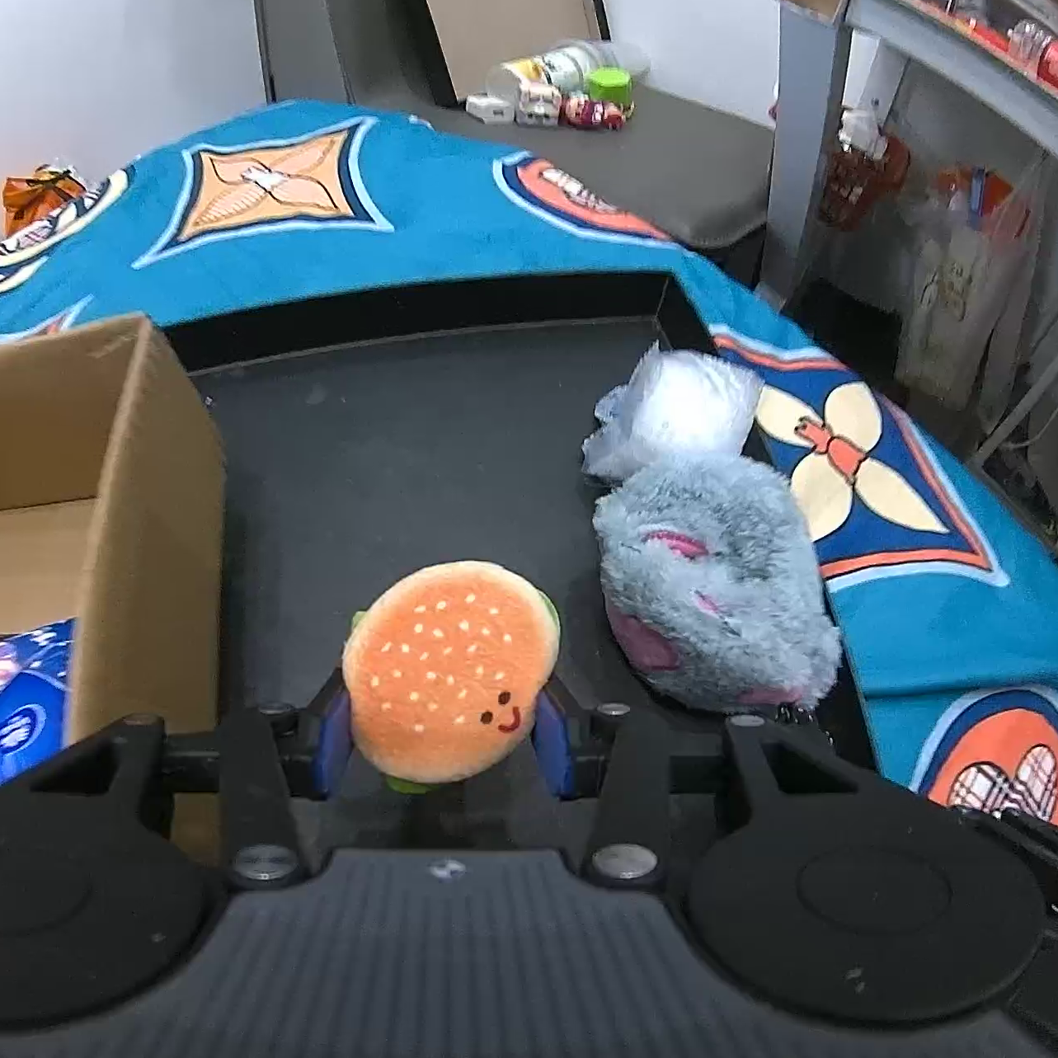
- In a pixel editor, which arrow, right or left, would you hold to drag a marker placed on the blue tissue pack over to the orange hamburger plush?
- right
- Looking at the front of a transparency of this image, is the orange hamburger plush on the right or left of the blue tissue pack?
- right
